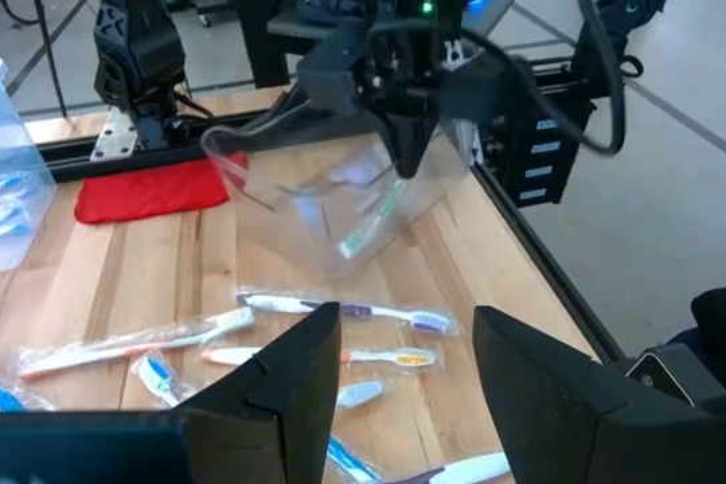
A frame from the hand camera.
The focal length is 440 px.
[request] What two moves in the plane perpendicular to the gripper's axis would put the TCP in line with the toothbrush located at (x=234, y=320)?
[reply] Move the gripper 12.4 cm to the left and 12.9 cm down.
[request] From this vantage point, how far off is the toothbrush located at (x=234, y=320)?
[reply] Around 36.7 cm.
